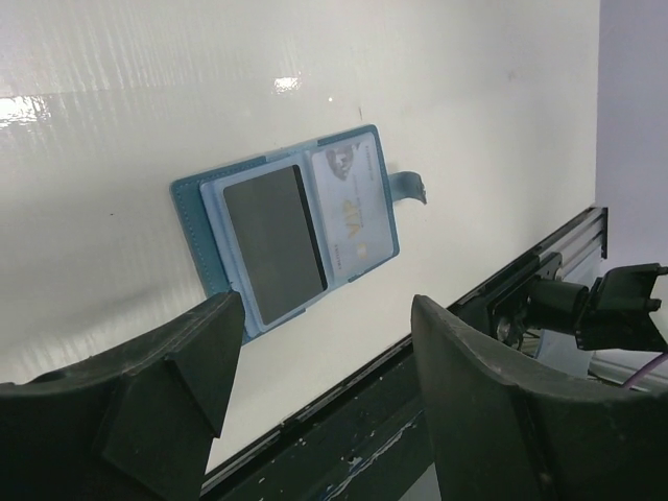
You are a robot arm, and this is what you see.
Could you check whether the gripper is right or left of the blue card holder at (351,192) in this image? Left.
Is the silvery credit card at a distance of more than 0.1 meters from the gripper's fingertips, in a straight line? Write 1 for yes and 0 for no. 1
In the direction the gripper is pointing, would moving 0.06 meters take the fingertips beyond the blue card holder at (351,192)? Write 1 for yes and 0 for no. 0
